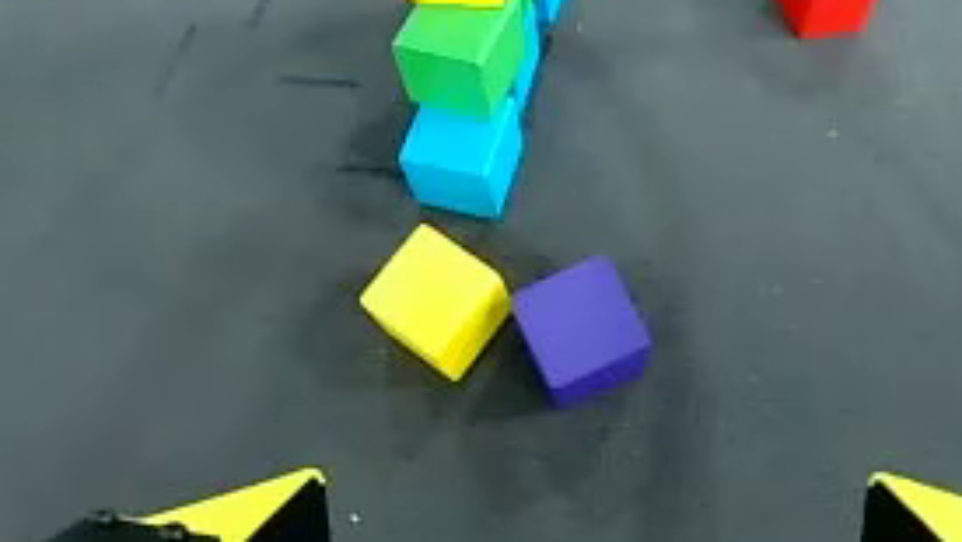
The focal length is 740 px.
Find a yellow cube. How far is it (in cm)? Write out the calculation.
Location: (439, 302)
Endpoints: (403, 345), (470, 256)
Size in pixels = √((470 − 403)² + (345 − 256)²) = 111 px
Actual size ≈ 3.2 cm
Depth = focal length × actual size / size in pixels = 740 × 3.2 / 111 = 21.3 cm
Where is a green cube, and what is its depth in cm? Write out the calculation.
Location: (463, 57)
Endpoints: (460, 8), (460, 110)
Size in pixels = 110 − 8 = 102 px
Actual size ≈ 3.0 cm
Depth = focal length × actual size / size in pixels = 740 × 3.0 / 102 = 21.8 cm
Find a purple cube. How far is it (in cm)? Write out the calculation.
Location: (585, 337)
Endpoints: (532, 356), (632, 306)
Size in pixels = √((632 − 532)² + (356 − 306)²) = 112 px
Actual size ≈ 3.1 cm
Depth = focal length × actual size / size in pixels = 740 × 3.1 / 112 = 20.5 cm
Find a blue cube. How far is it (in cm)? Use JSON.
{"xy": [463, 162], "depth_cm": 22.2}
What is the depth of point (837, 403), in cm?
21.6
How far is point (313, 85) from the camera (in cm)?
27.4
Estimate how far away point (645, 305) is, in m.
0.232
